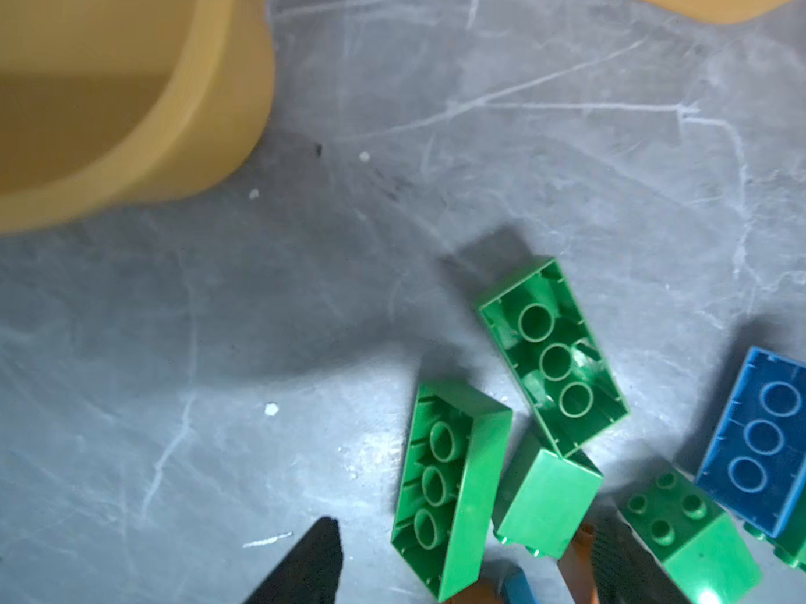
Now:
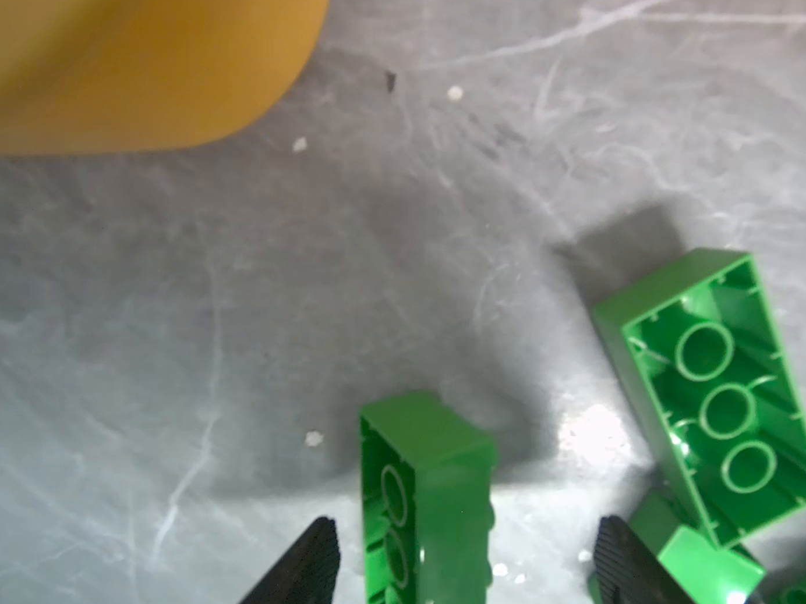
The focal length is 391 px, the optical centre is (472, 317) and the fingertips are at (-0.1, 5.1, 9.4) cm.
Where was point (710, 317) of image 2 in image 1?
[538, 299]
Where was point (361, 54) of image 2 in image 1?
[296, 132]
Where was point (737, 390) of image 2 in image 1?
[561, 347]
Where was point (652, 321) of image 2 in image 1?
[499, 303]
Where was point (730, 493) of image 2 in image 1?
[566, 418]
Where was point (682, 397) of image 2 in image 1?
[529, 355]
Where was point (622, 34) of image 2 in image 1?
[476, 116]
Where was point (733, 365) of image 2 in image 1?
[557, 330]
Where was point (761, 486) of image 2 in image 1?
[586, 412]
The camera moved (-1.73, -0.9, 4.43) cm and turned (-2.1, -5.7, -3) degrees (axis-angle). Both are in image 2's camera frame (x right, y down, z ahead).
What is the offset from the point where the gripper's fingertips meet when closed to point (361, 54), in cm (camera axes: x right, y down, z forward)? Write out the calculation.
In image 1: (296, 132)
Lens distortion: small
Without the rotation = (296, 132) rotated by (2.1, 5.7, 3) degrees = (348, 114)
Disparity in y = 114 - 54 = 60 px
Pixels from centre = 114 - 317 = -203 px
Depth = (focal length × move down - pixels from centre × move ahead) / disparity = (391 × (-0.9) - (-203) × 4.43) / 60 = (-351.9 - (-899.29)) / 60 = 547.39 / 60 = 9.1 cm
Right of the camera ≈ -2.6 cm
Down from the camera ≈ -5.8 cm
Offset = (right, down, depth) - fingertips = (-2.6, -5.8, 9.1) - (-0.1, 5.1, 9.4) = (-2.5, -10.9, -0.3) cm
Between the fingers? no
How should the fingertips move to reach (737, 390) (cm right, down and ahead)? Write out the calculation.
In image 1: (561, 347)
Lens distortion: small
Without the rotation = (561, 347) rotated by (2.1, 5.7, 3) degrees = (601, 339)
Disparity in x = 601 - 737 = -136 px
Pixels from centre = 601 - 472 = 129 px
Depth = (focal length × move right - pixels from centre × move ahead) / disparity = (391 × (-1.73) - 129 × 4.43) / (-136) = (-676.43 - 571.47) / (-136) = -1247.9 / (-136) = 9.2 cm
Right of the camera = (x - centre x) × depth / focal length = (737 - 472) × 9.2 / 391 = 6.2 cm
Down from the camera = (y - centre y) × depth / focal length = (390 - 317) × 9.2 / 391 = 1.7 cm
Offset = (right, down, depth) - fingertips = (6.2, 1.7, 9.2) - (-0.1, 5.1, 9.4) = (6.3, -3.4, -0.2) cm
Between the fingers? no
